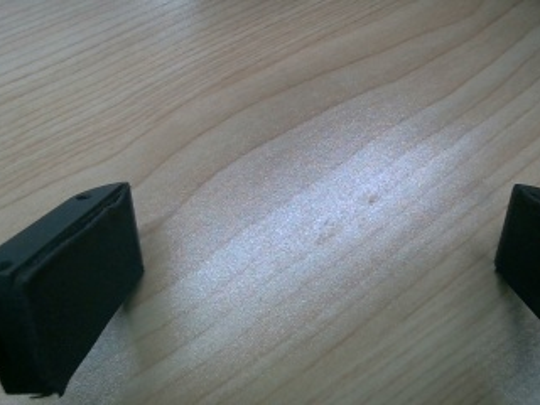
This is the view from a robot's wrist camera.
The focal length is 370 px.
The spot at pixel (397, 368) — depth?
It's 86 mm away.

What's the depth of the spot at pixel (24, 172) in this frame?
That's 112 mm.

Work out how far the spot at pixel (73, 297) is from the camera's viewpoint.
The camera is 66 mm from the spot at pixel (73, 297).

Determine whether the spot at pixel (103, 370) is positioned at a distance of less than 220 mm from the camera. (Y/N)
Y

